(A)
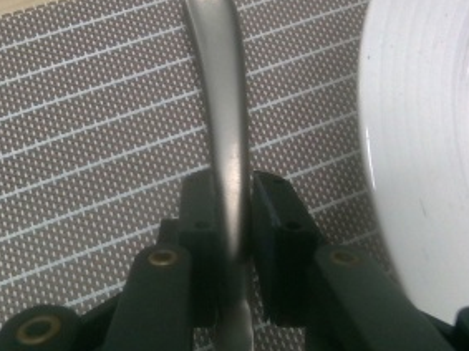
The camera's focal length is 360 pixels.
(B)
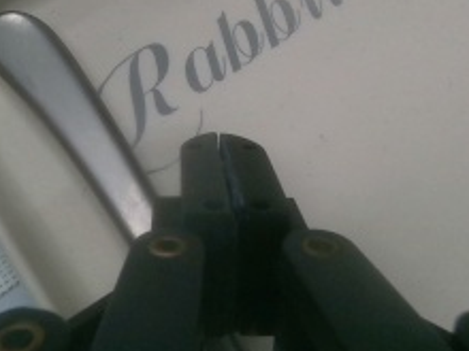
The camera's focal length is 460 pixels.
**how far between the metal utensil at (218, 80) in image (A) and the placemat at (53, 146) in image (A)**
2.2 inches

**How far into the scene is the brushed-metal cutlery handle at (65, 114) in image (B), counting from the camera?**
4.3 inches

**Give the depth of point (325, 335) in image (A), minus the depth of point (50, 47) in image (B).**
-1.8 inches

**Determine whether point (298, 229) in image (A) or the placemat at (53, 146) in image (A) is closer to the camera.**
point (298, 229) in image (A)

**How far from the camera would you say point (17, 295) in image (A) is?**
3.8 inches

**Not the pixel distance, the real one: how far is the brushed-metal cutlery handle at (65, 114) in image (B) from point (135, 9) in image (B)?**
1.5 inches

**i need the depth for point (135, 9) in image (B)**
4.9 inches

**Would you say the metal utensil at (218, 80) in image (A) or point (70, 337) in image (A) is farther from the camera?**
the metal utensil at (218, 80) in image (A)

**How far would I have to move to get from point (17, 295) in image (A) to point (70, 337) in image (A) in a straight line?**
2.4 inches

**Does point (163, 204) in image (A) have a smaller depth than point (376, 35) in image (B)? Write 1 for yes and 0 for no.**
1

